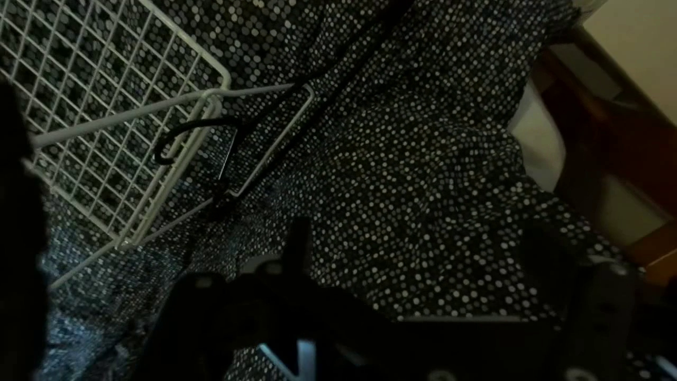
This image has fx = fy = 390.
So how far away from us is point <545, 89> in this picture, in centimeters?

About 62.5 cm.

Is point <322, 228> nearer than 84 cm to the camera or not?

Yes.

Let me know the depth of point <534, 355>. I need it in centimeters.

About 8.5 cm.

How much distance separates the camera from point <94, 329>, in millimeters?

About 735 mm.

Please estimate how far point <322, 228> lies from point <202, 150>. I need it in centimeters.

About 27.5 cm.

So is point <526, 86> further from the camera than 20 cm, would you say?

Yes.

